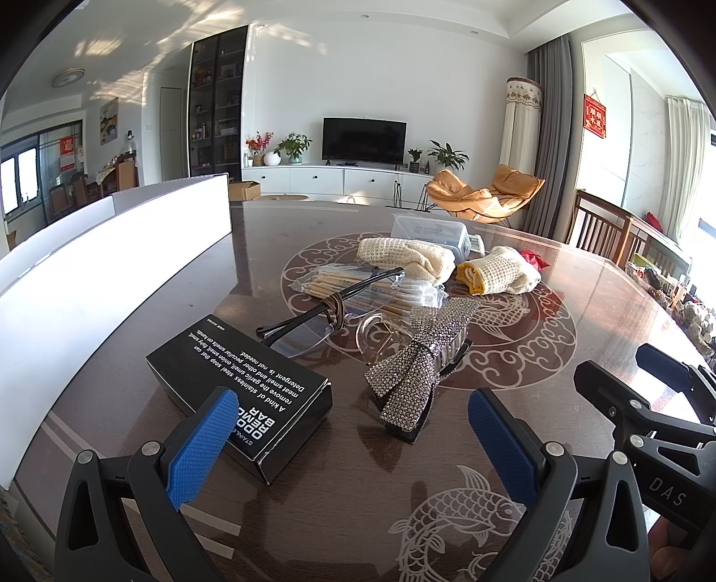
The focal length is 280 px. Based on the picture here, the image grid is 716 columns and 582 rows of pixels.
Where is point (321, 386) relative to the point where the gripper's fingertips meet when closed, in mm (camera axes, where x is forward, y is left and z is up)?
(5, 15, -5)

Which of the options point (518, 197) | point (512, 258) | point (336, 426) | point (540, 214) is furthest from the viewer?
point (540, 214)

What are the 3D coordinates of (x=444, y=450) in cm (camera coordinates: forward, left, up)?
(14.5, -5.6, -8.6)

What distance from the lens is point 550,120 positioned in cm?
162.6

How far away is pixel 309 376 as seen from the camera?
140 mm

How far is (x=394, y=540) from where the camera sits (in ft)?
0.32

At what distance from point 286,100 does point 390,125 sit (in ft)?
3.97

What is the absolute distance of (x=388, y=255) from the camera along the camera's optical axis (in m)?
0.28

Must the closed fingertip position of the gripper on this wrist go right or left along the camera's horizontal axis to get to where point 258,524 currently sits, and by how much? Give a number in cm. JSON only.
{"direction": "left", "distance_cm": 4.6}

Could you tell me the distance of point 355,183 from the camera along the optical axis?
2.64 meters

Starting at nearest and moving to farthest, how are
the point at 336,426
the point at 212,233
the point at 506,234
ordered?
1. the point at 336,426
2. the point at 212,233
3. the point at 506,234

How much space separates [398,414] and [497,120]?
3275mm

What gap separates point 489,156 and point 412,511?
3.23m

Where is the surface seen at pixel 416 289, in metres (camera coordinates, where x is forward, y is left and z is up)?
(0.245, -0.058, 0.018)

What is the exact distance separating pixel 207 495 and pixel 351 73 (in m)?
3.31

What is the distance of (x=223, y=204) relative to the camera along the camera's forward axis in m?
0.38

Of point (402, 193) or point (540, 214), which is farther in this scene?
point (402, 193)

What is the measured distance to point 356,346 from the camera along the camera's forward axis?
21.4cm

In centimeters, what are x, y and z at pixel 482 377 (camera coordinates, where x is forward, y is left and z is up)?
(19.7, -10.3, -5.4)

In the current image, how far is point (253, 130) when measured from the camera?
2.54 meters

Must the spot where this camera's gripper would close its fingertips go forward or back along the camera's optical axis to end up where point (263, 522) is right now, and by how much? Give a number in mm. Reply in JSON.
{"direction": "back", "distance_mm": 29}

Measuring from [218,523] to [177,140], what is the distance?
4917mm

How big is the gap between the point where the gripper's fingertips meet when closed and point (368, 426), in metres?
0.05

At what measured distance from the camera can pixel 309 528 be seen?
0.10 meters

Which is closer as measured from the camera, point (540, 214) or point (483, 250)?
point (483, 250)

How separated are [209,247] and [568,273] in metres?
0.63

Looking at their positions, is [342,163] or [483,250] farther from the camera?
[342,163]
